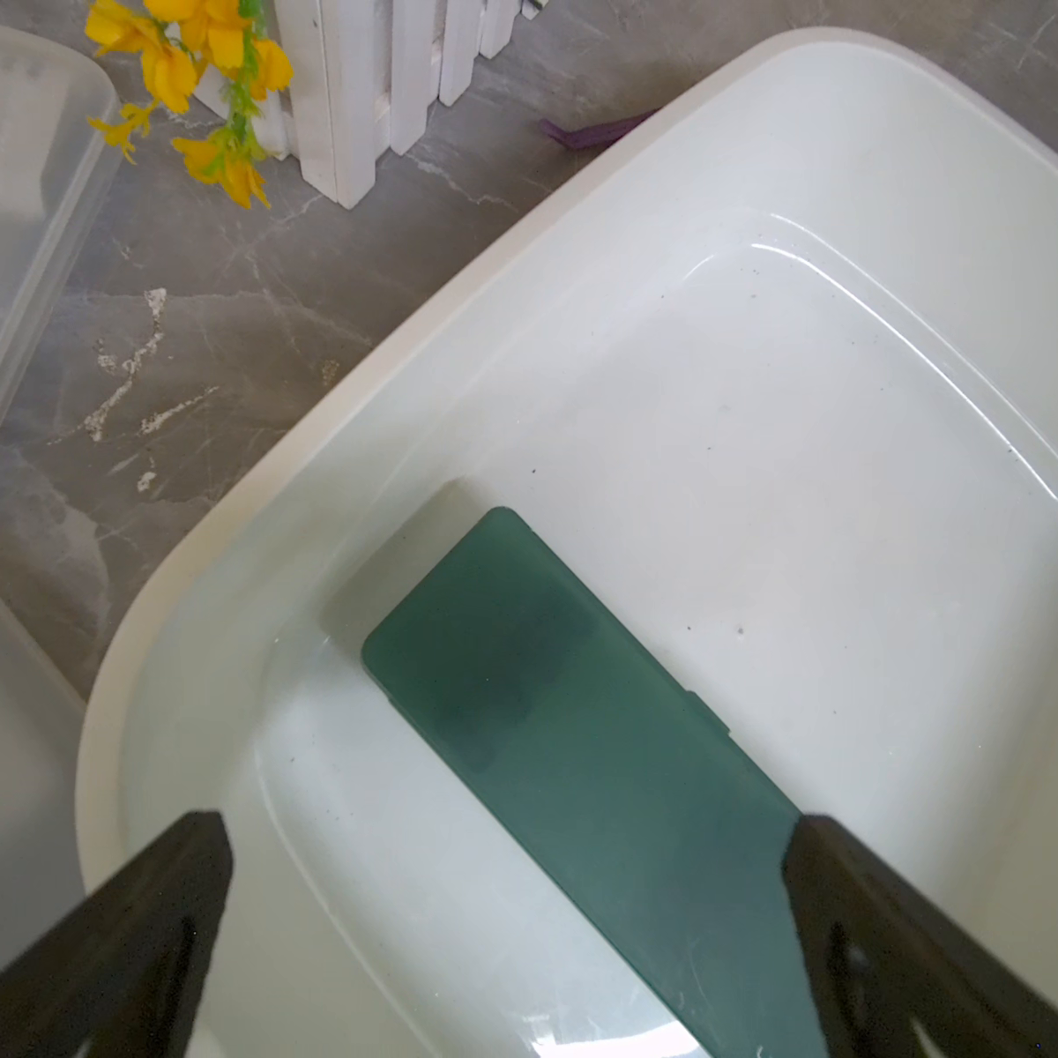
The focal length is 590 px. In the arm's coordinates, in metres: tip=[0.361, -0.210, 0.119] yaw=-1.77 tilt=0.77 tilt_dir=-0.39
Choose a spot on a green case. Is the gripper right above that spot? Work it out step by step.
Green case: at (594, 755)
Where the gripper would land: (439, 767)
Error right in the image: about 0.048 m
Error up in the image: about 0.006 m
Image right, in the arm's axes = (cos(yaw), sin(yaw)) = (cos(-1.77), sin(-1.77)) = (-0.198, -0.980)
Image up, in the arm's axes = (-sin(yaw), cos(yaw)) = (0.980, -0.198)
Move = error right * image right + error up * image up = 0.048 * (-0.198, -0.980) + 0.006 * (0.980, -0.198) = (-0.004, -0.048) m
Goal = tip + move = (0.361, -0.210) + (-0.004, -0.048) = (0.357, -0.258) m
Length of the move = sqrt((-0.004)^2 + (-0.048)^2) = 0.048 m
Lined up (within 0.02 m)? 0.048 >= 0.02, so no
